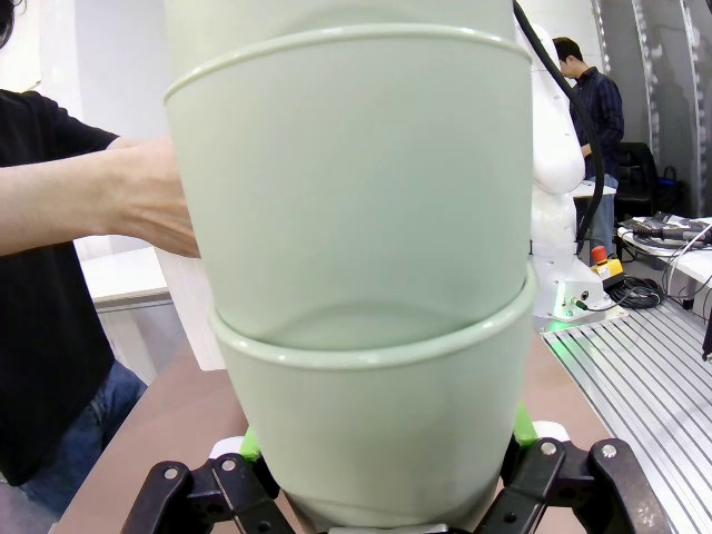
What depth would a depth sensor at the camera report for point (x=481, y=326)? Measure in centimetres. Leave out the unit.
7.0
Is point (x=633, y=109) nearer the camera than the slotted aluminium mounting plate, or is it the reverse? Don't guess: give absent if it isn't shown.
slotted aluminium mounting plate
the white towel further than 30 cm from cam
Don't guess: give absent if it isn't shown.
absent
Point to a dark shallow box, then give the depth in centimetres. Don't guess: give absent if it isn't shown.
absent
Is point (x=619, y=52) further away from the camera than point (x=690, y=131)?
Yep
